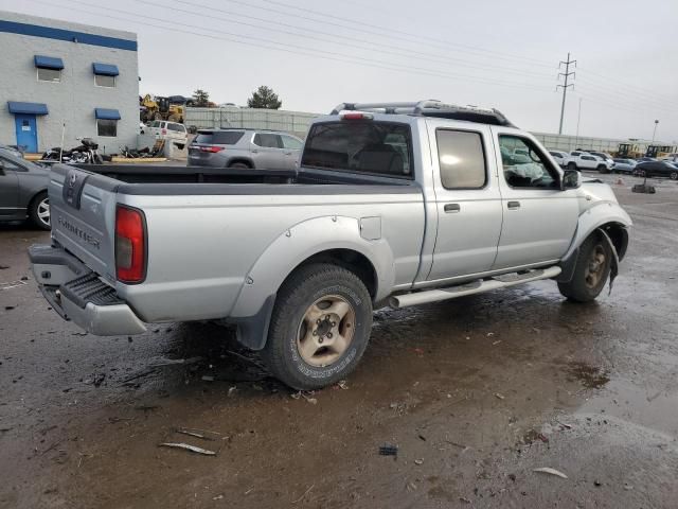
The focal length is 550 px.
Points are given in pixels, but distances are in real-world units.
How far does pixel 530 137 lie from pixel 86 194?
13.1 ft

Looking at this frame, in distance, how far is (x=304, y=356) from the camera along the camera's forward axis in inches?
148

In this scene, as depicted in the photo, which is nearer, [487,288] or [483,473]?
[483,473]

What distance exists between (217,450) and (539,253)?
148 inches

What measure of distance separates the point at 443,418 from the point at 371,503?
1.02m

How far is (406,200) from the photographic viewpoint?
4082mm

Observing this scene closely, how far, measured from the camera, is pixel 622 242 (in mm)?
6523

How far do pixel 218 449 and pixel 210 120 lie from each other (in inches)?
1847

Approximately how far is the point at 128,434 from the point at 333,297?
1.53 metres

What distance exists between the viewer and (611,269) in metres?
6.45

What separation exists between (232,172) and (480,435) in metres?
3.41

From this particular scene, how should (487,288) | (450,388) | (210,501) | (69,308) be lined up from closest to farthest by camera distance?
(210,501)
(69,308)
(450,388)
(487,288)

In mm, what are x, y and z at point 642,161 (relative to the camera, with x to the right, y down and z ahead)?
(24506, -7484, 44031)

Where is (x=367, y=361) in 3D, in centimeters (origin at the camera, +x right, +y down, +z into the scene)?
(23, 87, 446)

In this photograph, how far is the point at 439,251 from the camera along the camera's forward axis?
439 centimetres

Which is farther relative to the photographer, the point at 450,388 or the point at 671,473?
the point at 450,388

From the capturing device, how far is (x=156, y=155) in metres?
28.3

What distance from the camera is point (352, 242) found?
3742 millimetres

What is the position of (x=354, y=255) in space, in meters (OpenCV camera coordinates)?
(0.11, 0.00, 3.94)

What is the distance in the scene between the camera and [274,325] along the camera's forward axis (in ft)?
11.6

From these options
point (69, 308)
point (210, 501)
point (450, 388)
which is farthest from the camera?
point (450, 388)

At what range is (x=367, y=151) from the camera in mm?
4891

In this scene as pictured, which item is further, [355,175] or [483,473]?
[355,175]
